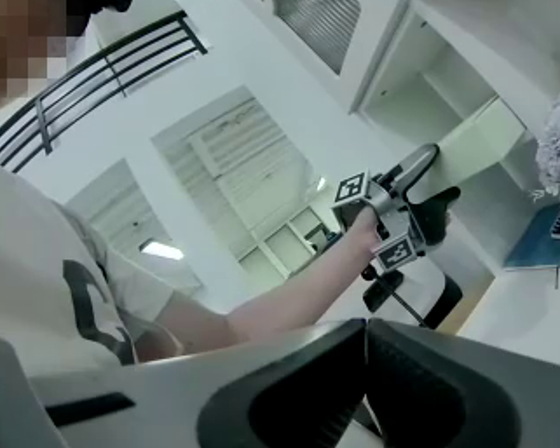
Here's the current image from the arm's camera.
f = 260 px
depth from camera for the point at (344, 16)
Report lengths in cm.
Roughly 35.5 centimetres.
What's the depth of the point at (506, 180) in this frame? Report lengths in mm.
The point at (506, 180) sits about 465 millimetres away.
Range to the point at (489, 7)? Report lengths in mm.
I'd estimate 247 millimetres.
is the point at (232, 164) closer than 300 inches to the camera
Yes
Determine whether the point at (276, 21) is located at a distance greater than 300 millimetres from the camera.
Yes
